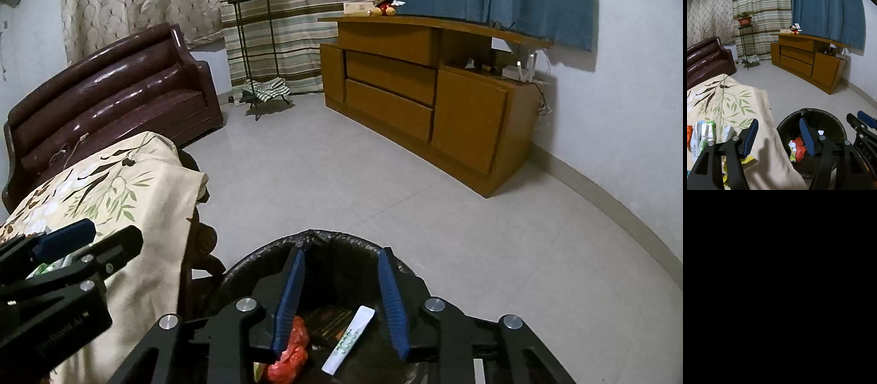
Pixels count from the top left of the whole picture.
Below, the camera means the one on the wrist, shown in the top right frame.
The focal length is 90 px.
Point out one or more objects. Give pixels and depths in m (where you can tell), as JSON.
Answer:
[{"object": "brown sofa", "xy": [694, 65]}, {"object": "plant stand", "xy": [743, 43], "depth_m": 1.653}, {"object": "wooden cabinet", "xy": [806, 61], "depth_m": 1.158}, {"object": "yellow wrapper", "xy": [747, 159]}, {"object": "yellow-green wrapper", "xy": [793, 156], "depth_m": 0.244}, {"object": "floral tablecloth", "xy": [719, 102], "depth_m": 0.206}]

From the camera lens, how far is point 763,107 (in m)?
0.219

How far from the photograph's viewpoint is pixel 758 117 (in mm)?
173

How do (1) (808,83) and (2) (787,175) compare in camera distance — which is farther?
(1) (808,83)

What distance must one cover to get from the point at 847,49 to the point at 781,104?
53.08 inches

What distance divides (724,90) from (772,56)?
5.420 feet

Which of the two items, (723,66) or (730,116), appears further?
(723,66)

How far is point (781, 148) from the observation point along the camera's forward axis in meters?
0.160

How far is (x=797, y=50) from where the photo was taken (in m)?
1.176

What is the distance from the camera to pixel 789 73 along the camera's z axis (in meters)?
1.564

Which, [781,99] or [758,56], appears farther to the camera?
[758,56]

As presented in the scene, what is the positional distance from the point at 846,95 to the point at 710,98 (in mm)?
1497

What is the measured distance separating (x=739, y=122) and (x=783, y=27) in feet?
7.001

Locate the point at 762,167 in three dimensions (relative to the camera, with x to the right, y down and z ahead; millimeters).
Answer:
(-28, 108, 100)

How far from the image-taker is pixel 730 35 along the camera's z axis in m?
1.585

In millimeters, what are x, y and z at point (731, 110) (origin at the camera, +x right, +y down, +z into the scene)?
(-117, 35, 186)

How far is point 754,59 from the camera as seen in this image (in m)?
1.753

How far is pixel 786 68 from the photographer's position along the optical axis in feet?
5.224
